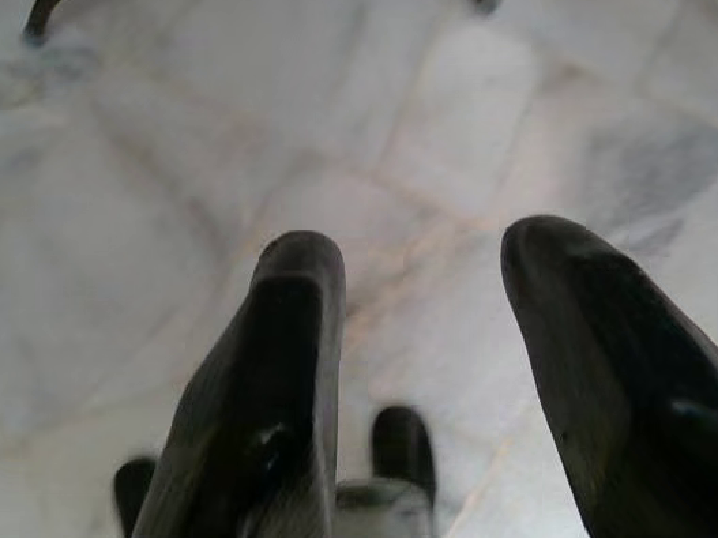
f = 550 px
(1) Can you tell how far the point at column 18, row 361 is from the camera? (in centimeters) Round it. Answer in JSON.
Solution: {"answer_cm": 68}
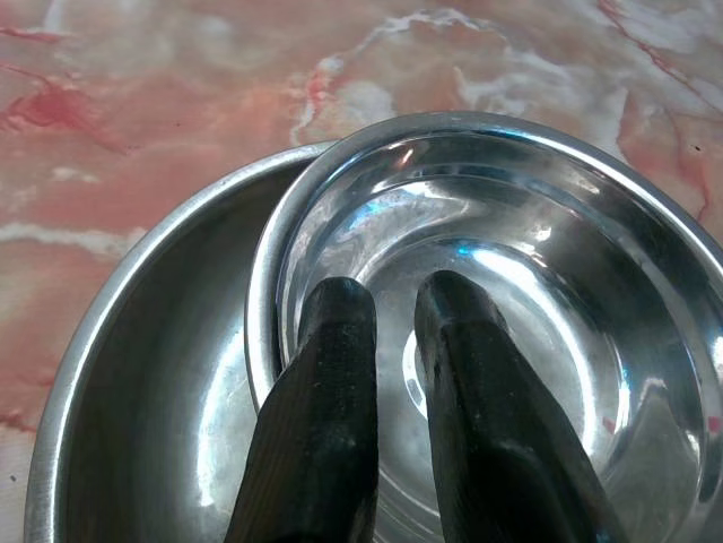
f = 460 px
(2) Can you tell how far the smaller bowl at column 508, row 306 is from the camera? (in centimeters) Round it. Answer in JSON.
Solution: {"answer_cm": 17}
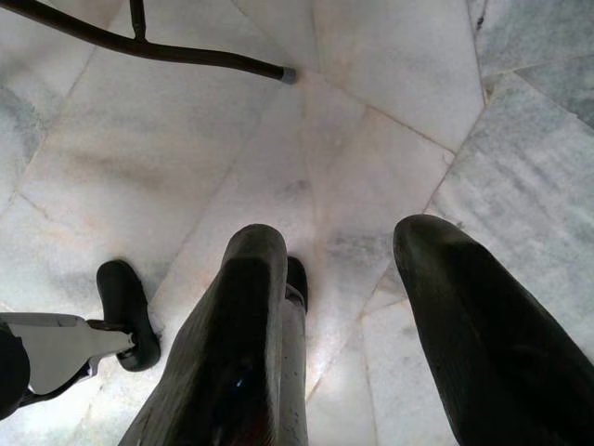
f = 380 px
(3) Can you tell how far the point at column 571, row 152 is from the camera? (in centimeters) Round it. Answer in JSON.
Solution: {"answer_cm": 61}
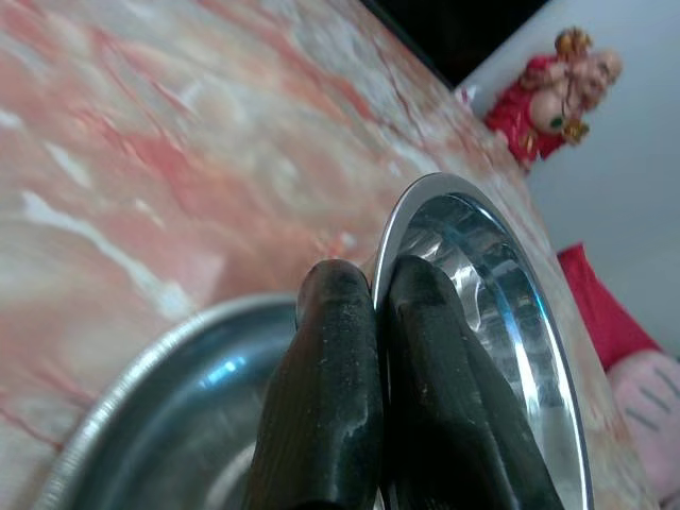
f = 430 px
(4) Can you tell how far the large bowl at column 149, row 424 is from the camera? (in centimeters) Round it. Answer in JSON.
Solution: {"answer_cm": 13}
